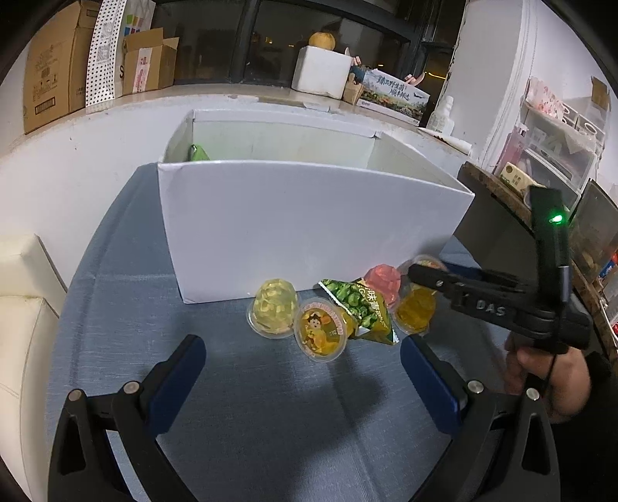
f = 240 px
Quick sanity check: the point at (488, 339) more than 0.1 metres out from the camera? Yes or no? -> yes
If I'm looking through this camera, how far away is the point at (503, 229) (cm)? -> 66.5 centimetres
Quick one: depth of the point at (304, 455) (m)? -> 0.120 metres
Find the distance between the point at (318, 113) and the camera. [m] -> 0.393 metres
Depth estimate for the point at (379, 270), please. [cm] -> 22.0 centimetres
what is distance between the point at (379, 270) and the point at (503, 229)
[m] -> 0.829 metres
